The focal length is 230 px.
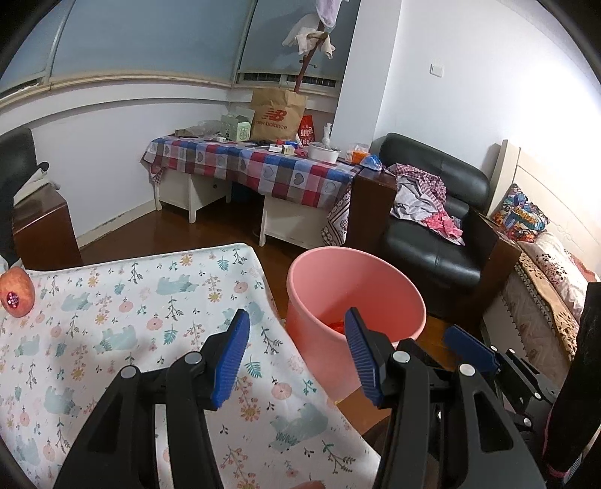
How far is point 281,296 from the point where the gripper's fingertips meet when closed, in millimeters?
940

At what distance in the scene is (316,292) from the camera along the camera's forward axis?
46.4cm

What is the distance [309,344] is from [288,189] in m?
0.895

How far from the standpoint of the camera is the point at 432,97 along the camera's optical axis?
1.138 metres

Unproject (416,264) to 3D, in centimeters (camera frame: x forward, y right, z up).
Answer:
(93.8, 52.2, -3.9)

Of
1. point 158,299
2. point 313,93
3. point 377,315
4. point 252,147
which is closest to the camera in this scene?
point 158,299

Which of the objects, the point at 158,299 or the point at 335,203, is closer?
the point at 158,299

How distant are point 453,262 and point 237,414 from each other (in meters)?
1.066

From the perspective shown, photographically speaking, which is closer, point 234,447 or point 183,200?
point 234,447

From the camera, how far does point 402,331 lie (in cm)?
35.3

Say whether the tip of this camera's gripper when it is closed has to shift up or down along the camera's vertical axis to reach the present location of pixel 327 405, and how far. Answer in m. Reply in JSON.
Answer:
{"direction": "down", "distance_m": 0.126}

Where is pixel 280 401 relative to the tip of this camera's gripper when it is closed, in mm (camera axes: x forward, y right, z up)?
(85, -20, -123)

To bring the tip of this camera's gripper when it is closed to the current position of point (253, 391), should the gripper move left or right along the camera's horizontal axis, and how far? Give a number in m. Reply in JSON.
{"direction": "left", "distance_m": 0.050}

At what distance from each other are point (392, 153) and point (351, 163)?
29.0cm

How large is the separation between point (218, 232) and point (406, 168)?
119.3 cm

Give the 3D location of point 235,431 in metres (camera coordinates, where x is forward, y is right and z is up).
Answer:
(0.176, -0.064, -0.176)

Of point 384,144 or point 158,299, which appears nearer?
point 158,299

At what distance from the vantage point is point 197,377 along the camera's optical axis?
0.228 ft

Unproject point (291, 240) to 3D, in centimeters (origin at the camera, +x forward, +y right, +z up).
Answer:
(129.3, -4.4, 8.1)

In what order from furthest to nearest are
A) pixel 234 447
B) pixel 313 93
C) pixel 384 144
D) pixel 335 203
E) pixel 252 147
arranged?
1. pixel 313 93
2. pixel 384 144
3. pixel 252 147
4. pixel 335 203
5. pixel 234 447

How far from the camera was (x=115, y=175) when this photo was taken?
1.049 meters

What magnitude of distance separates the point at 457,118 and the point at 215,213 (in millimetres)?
1914

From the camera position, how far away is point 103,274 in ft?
0.923

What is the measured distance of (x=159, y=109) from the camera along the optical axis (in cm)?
112.8

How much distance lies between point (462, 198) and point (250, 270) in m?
1.451

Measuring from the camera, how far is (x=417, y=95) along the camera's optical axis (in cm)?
117.2

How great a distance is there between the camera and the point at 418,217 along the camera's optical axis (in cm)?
109.5
